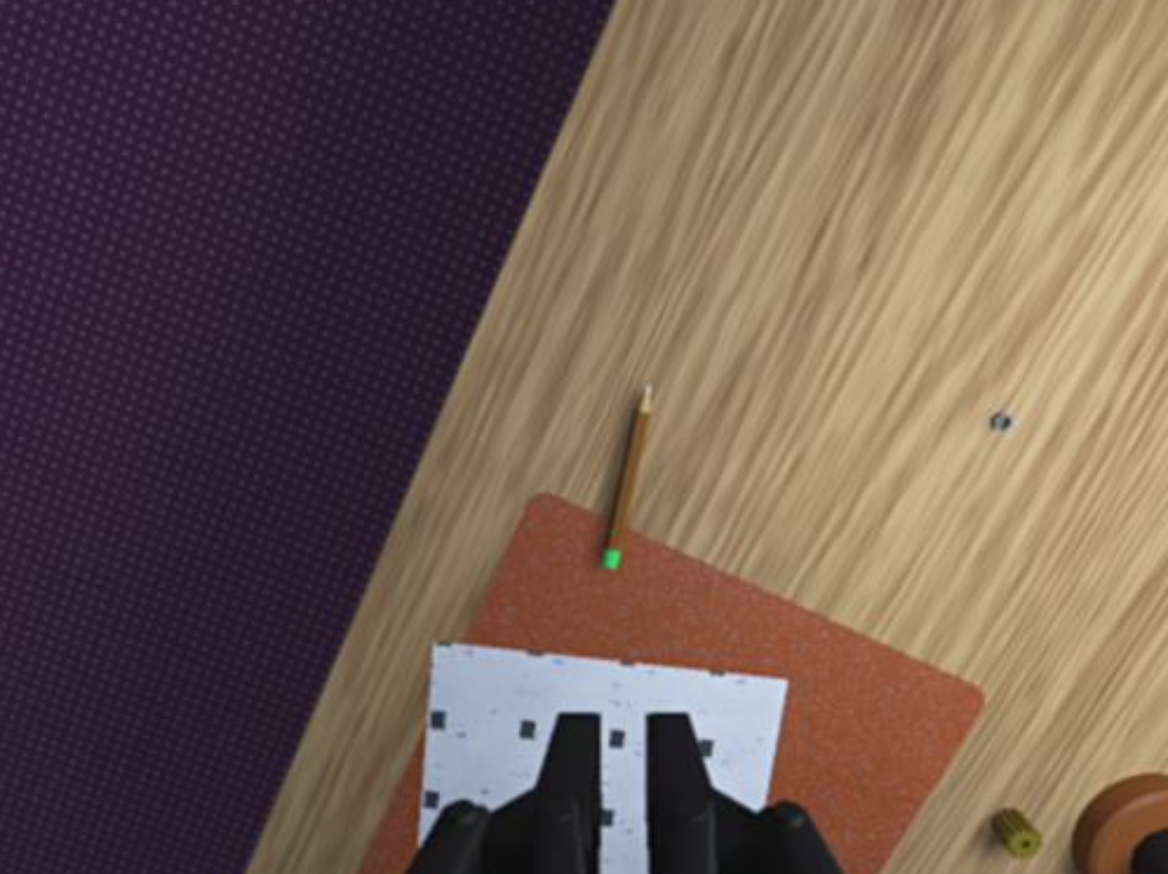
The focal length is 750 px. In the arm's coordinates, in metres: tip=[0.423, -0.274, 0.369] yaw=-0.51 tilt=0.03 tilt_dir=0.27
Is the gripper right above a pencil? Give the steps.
Pencil: at (626, 482)
Where the gripper would land: (610, 485)
Error right in the picture ≈ 0.008 m
Error up in the picture ≈ 0.004 m
Picture right, in the arm's axes = (cos(yaw), sin(yaw)) = (cos(-0.51), sin(-0.51)) = (0.873, -0.488)
Picture up, in the arm's axes = (-sin(yaw), cos(yaw)) = (0.488, 0.873)
Move = error right × picture right + error up × picture up = 0.008 × (0.873, -0.488) + 0.004 × (0.488, 0.873) = (0.009, 0.000) m
Goal = tip + move = (0.423, -0.274) + (0.009, 0.000) = (0.432, -0.274) m
Length of the move = √(0.009² + 0.000²) = 0.009 m
Lined up (within 0.02 m)? 0.009 < 0.02, so yes
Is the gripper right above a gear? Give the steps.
Gear: at (1016, 832)
Where the gripper would land: (610, 485)
Error right in the picture ≈ 0.239 m
Error up in the picture ≈ -0.208 m
Picture right, in the arm's axes = (cos(yaw), sin(yaw)) = (cos(-0.51), sin(-0.51)) = (0.873, -0.488)
Picture up, in the arm's axes = (-sin(yaw), cos(yaw)) = (0.488, 0.873)
Move = error right × picture right + error up × picture up = 0.239 × (0.873, -0.488) + (-0.208) × (0.488, 0.873) = (0.107, -0.298) m
Goal = tip + move = (0.423, -0.274) + (0.107, -0.298) = (0.530, -0.572) m
Length of the move = √(0.107² + (-0.298)²) = 0.317 m
Lined up (within 0.02 m)? 0.317 ≥ 0.02, so no
